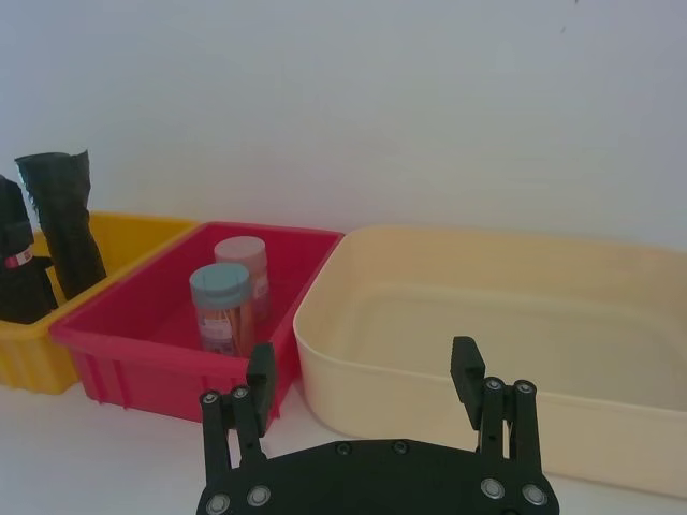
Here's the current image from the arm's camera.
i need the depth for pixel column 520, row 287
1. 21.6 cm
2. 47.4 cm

2

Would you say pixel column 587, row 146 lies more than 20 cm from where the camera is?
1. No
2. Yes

2

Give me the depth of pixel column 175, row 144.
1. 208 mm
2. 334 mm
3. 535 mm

3

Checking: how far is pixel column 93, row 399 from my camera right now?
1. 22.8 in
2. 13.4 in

2

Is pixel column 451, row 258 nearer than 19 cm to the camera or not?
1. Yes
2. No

2

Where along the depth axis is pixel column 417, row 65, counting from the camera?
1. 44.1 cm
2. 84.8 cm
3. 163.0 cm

1

